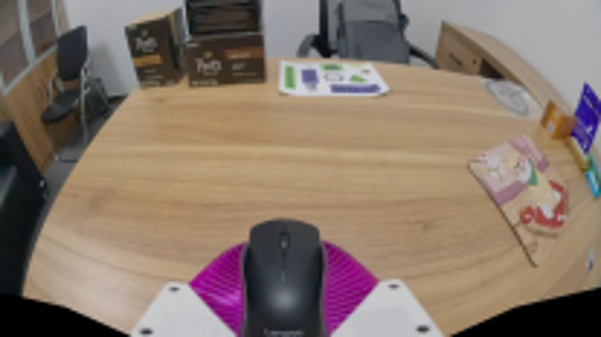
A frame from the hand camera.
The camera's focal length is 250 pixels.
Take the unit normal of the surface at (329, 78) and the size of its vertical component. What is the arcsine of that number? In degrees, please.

90

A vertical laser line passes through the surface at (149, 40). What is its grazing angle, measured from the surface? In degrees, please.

1

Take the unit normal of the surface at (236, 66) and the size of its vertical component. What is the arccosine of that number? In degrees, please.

86

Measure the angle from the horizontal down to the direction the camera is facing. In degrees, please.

47

